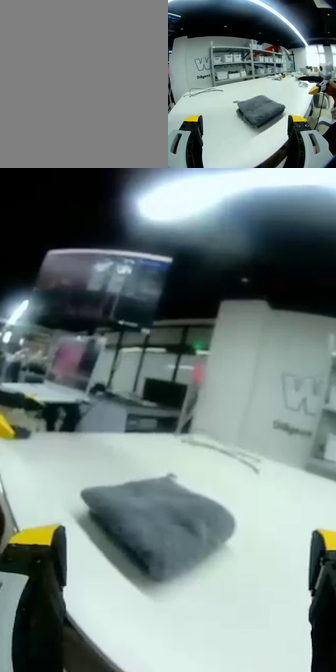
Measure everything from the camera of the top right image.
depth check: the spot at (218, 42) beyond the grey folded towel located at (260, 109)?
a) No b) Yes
b
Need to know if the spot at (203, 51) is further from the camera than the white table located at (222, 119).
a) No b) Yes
b
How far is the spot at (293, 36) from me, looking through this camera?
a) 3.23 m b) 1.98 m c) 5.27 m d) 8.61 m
a
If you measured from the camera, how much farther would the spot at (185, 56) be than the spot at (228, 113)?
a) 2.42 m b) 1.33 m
b
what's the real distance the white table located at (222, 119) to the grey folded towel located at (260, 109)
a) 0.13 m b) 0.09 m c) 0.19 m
c
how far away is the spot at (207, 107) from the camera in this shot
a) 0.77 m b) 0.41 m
b
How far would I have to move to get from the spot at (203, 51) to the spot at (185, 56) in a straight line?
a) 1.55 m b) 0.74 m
b
